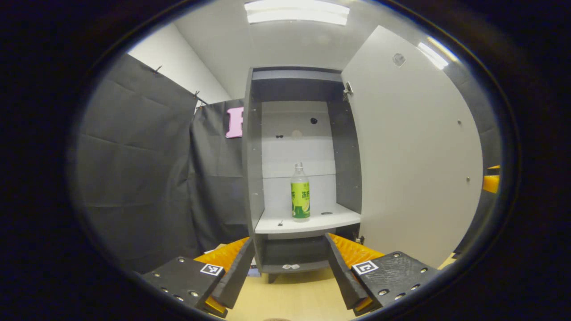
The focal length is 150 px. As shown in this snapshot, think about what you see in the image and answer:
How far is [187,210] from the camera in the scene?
82.4cm

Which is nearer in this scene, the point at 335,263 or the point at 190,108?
the point at 335,263

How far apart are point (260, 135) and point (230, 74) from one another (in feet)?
8.137

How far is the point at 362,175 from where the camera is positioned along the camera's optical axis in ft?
1.333

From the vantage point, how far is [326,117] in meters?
0.725

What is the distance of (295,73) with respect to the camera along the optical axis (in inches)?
18.36

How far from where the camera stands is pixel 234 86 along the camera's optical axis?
2.558 metres

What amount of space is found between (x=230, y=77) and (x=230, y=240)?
9.754 feet

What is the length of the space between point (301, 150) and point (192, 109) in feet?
3.883

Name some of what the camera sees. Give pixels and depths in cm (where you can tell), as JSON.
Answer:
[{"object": "open cabinet", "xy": [251, 178]}, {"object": "white shelf", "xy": [310, 224], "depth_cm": 40.2}]

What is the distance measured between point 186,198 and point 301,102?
1092 mm

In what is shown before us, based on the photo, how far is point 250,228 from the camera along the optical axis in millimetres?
360

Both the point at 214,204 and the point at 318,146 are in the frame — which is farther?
the point at 214,204

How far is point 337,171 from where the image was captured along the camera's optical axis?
2.130 feet

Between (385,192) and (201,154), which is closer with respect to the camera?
(385,192)

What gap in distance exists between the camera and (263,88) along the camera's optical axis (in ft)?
1.768

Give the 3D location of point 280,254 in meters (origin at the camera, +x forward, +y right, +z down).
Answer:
(0.481, -0.021, 0.442)

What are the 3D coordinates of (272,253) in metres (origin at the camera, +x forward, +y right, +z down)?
(0.488, -0.057, 0.444)
